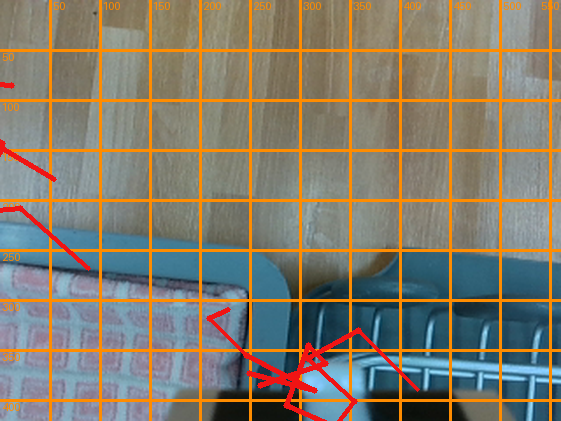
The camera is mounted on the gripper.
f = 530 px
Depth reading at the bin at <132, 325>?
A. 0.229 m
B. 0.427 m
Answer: A
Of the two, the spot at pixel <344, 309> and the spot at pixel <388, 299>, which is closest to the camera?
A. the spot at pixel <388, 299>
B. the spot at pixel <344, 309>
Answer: A
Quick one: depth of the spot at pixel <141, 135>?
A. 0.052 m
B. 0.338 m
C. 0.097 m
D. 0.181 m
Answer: B
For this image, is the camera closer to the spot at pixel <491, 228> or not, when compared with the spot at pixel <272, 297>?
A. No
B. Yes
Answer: A
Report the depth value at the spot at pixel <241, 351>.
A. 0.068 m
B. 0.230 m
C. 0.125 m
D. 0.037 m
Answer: B
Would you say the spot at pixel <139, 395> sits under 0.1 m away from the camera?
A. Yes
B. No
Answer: B
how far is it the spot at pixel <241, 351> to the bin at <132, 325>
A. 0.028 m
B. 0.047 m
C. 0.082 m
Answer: B
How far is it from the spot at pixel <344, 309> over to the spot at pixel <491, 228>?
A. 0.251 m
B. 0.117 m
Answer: B
